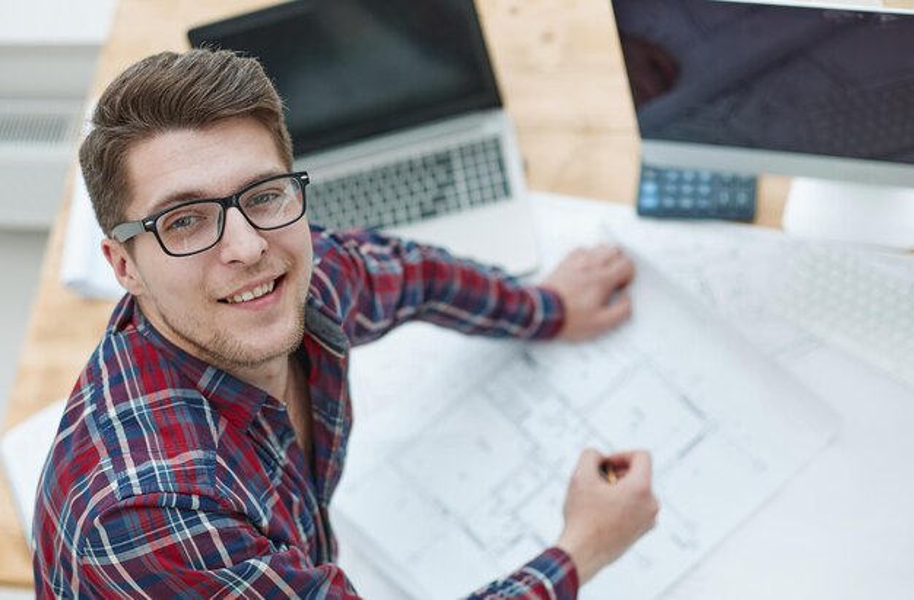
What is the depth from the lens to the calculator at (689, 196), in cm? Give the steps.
Opposite edges: (637, 189), (756, 204)
Actual span parallel to the image plane ≈ 14.0 cm
Span in the image = √((756 − 637)² + (204 − 189)²) = 120 px
Focal length ≈ 1110 px
Depth = focal length × actual span ÷ span in the image = 1110 × 14.0 ÷ 120 = 129.5 cm
